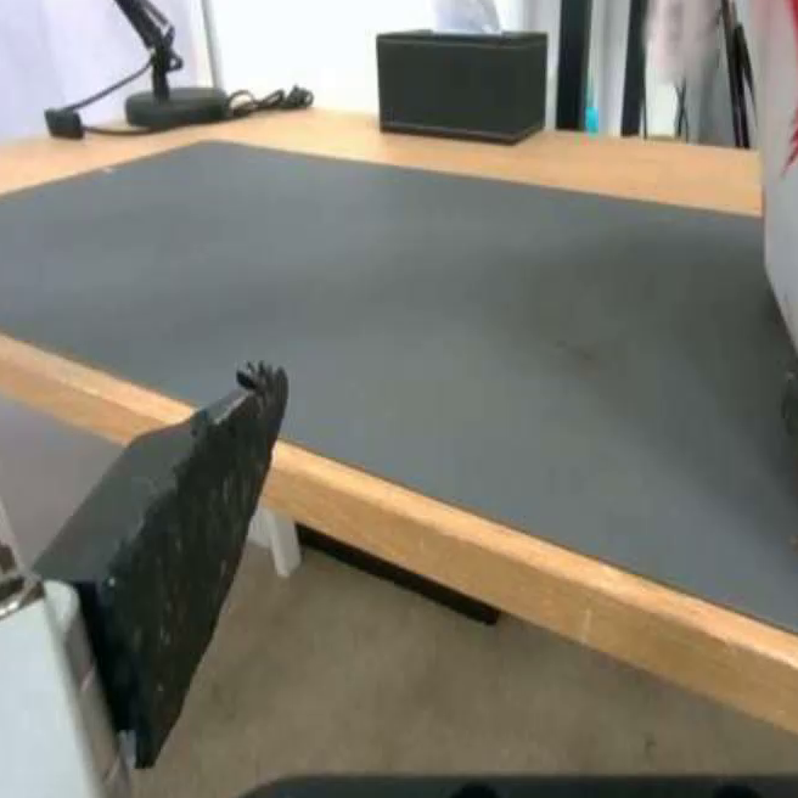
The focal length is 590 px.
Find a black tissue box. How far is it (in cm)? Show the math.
Location: (471, 86)
Opposite edges: (379, 85), (545, 88)
Apparent size = sqrt((545 - 379)^2 + (88 - 85)^2) = 166 px
True size ≈ 22.5 cm
Depth = focal length * true size / apparent size = 590 * 22.5 / 166 = 80.0 cm
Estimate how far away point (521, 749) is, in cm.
101.5
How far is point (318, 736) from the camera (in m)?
1.04
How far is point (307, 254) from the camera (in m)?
0.46
